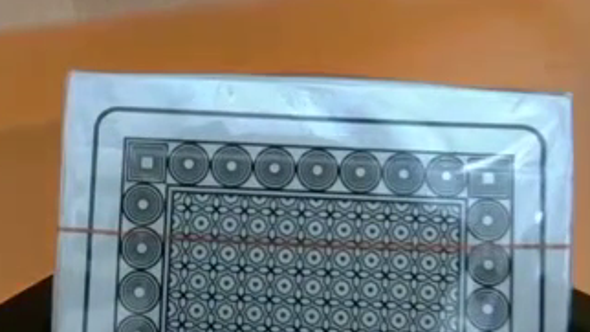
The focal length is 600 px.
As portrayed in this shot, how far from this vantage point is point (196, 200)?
74 millimetres

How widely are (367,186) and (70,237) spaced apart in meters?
0.04

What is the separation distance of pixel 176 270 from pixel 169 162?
0.01 metres

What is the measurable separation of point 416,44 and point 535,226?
0.268 feet

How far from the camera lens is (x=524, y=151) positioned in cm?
7.9

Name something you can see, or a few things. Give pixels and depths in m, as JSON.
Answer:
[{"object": "picture card", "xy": [314, 265], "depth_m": 0.075}]

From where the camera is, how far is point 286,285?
75 millimetres

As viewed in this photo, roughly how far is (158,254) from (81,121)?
19 mm

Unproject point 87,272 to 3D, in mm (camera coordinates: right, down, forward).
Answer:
(-26, 13, 72)

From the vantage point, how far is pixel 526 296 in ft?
0.26

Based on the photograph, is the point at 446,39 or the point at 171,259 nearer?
the point at 171,259

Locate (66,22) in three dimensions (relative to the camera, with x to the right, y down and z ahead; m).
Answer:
(-0.056, -0.035, 0.141)

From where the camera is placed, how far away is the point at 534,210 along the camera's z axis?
0.08 m

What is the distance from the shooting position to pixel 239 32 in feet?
0.50

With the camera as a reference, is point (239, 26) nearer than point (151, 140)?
No

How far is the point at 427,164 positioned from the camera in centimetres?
7.8

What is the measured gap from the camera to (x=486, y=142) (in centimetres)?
7.8

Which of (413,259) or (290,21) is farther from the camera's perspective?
(290,21)
